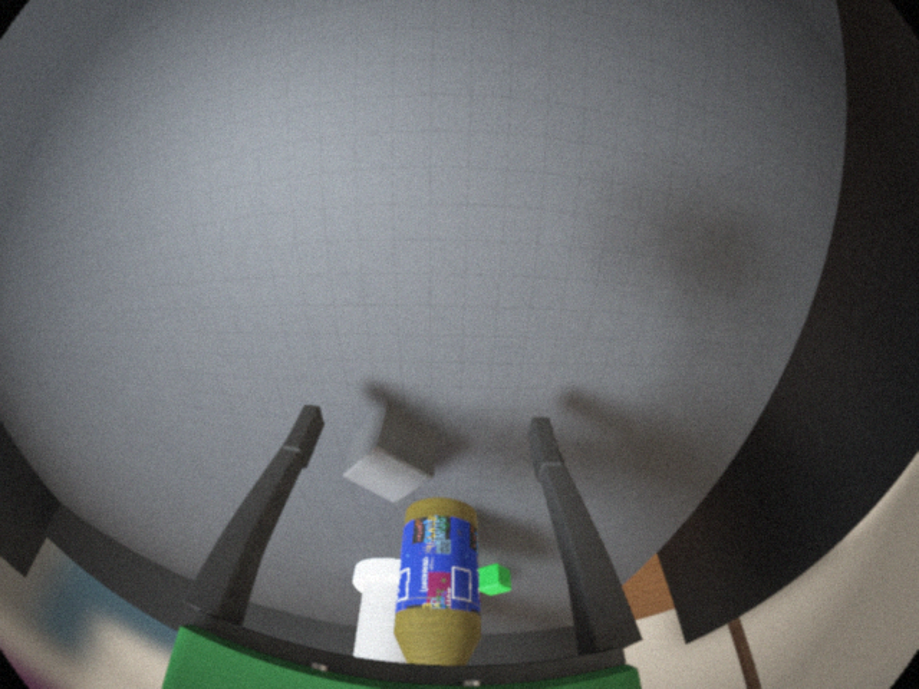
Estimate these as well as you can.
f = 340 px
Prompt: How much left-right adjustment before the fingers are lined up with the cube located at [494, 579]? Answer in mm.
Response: 47 mm right, more or less.

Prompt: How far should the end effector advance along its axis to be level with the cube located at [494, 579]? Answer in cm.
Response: 1.5 cm or so.

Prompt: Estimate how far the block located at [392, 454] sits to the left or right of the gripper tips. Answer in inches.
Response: Approximately 0.6 in left.

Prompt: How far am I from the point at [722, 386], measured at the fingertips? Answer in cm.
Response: roughly 18.6 cm

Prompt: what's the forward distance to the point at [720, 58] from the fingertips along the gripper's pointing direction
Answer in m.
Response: Approx. 0.031 m.

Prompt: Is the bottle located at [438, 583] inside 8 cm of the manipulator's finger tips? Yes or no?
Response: no

